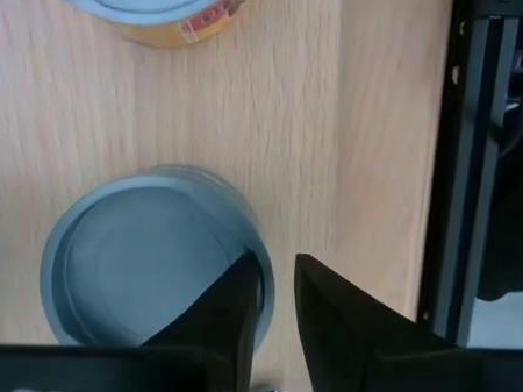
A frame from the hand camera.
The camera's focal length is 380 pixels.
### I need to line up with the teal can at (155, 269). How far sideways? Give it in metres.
Left: 0.038 metres.

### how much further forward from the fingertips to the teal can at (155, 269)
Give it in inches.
0.5 inches.

